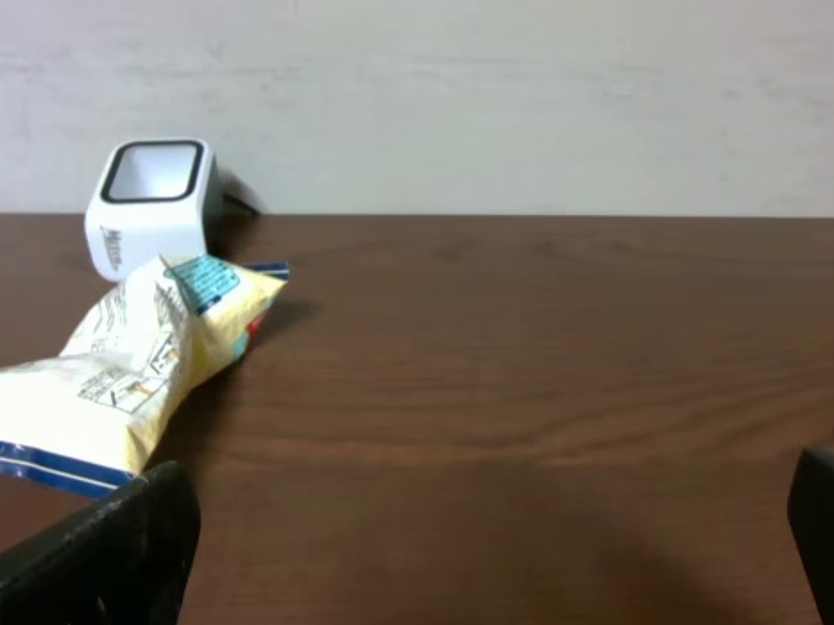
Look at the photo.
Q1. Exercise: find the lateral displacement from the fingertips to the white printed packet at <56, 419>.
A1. Left by 0.197 meters.

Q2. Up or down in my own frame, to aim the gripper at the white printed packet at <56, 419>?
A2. Down.

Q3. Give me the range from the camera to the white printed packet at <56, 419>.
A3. 0.264 meters.

